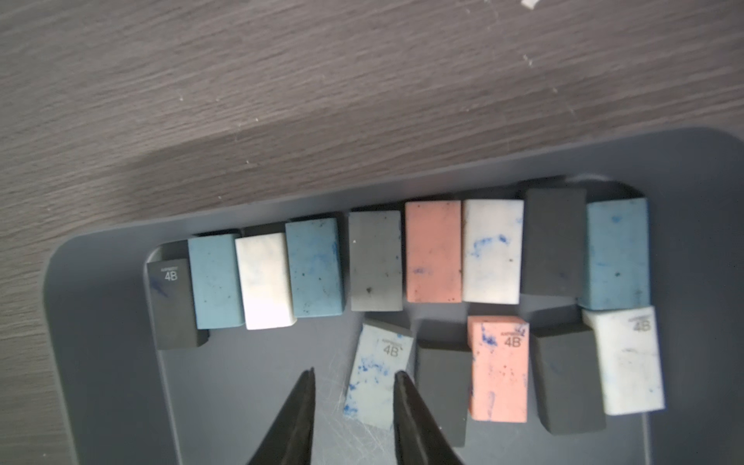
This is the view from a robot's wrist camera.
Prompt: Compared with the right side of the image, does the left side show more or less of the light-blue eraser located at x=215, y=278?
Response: More.

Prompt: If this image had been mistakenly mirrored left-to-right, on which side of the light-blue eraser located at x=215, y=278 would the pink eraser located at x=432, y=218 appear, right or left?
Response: Left.

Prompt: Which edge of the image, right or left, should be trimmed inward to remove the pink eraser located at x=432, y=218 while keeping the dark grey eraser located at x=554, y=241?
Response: Left.

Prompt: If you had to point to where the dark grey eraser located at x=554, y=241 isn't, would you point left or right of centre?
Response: Left.

